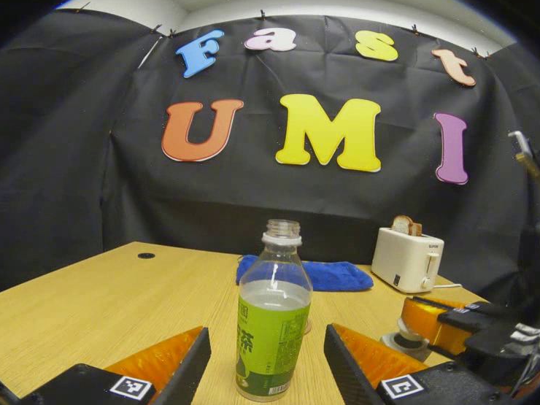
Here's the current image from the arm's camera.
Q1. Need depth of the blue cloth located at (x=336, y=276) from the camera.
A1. 0.539 m

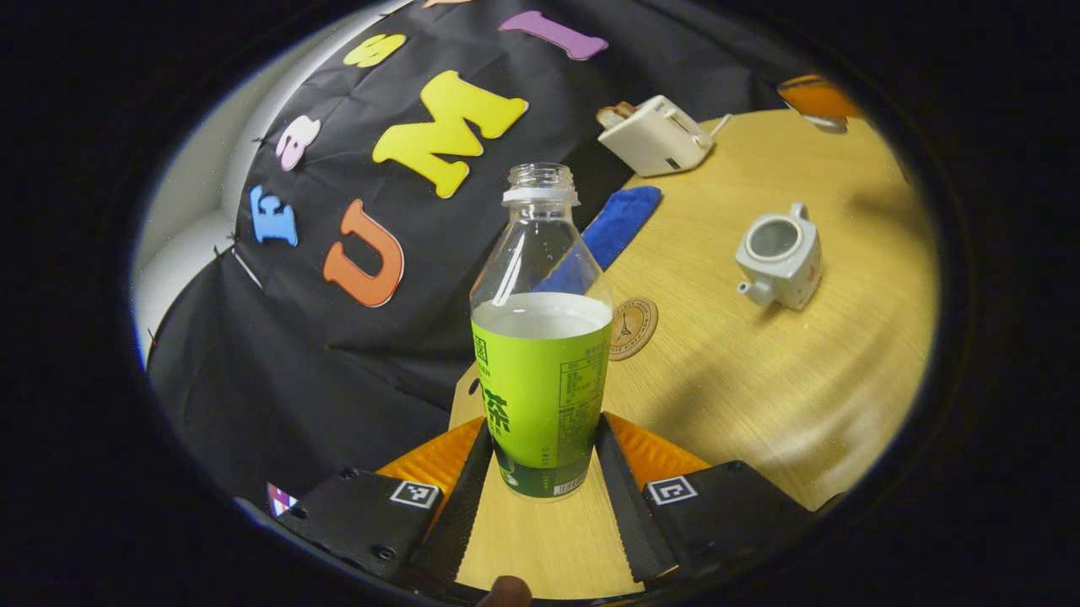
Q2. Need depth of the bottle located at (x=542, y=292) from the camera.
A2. 0.091 m

